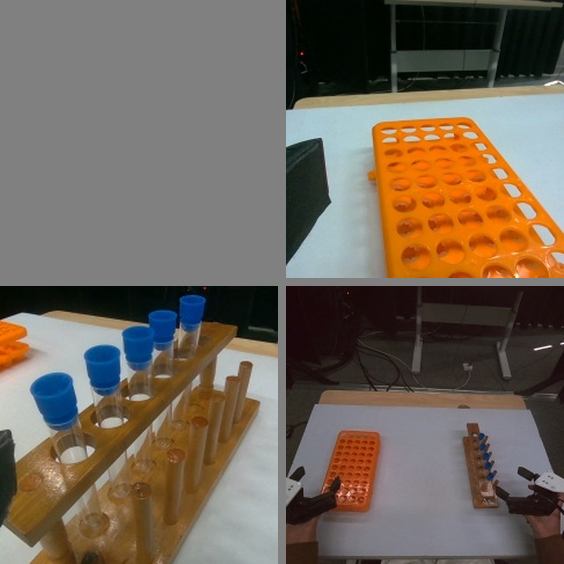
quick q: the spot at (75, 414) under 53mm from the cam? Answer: No.
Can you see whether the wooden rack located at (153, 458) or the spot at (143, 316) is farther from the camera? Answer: spot at (143, 316)
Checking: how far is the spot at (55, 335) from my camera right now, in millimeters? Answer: 517
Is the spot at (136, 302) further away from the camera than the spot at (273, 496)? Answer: Yes.
